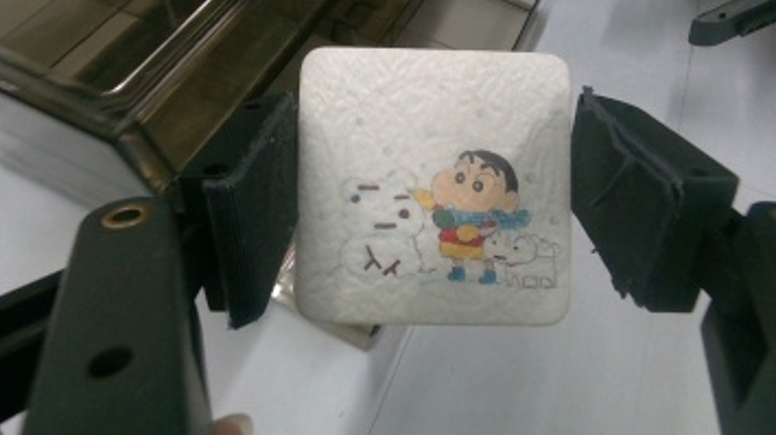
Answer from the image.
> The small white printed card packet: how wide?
0.052 meters wide.
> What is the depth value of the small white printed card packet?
It's about 0.090 meters away.
